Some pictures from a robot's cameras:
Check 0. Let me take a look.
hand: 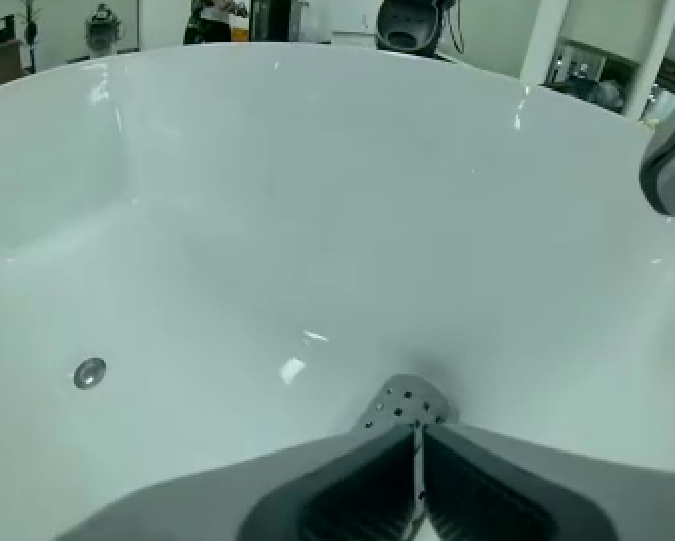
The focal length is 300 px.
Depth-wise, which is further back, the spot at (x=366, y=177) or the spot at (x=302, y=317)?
The spot at (x=302, y=317).

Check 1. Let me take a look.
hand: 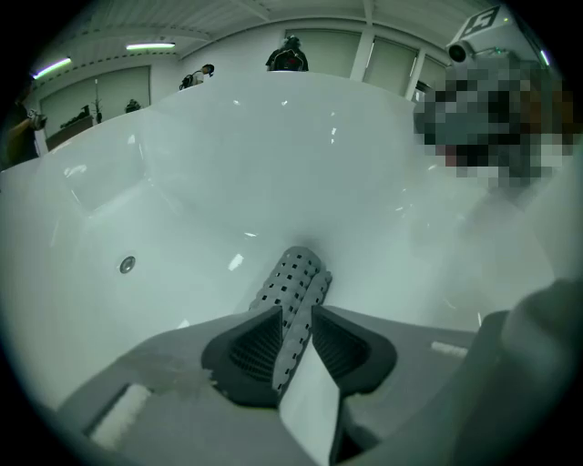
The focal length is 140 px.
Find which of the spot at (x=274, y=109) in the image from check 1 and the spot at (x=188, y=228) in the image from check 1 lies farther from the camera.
The spot at (x=188, y=228) in the image from check 1.

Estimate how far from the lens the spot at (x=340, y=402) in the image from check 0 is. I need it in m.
0.475 m.

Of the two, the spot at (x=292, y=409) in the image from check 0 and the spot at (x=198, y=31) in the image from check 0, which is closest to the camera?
The spot at (x=292, y=409) in the image from check 0.

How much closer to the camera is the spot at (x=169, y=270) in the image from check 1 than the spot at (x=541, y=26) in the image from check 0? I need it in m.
1.371 m.

